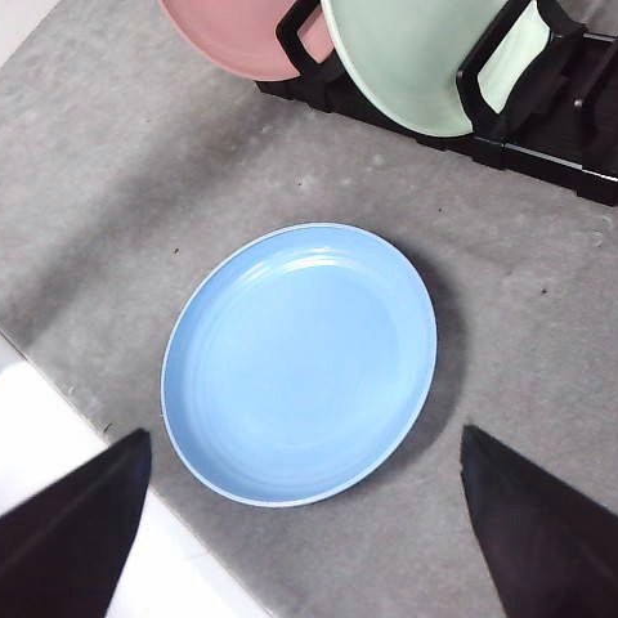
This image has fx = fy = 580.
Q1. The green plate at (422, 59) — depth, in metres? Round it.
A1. 0.39 m

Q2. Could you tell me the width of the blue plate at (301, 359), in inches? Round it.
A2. 8 in

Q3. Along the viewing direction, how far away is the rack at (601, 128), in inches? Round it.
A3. 14 in

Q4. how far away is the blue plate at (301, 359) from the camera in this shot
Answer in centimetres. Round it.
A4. 40 cm

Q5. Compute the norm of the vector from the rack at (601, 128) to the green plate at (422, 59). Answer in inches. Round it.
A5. 5 in

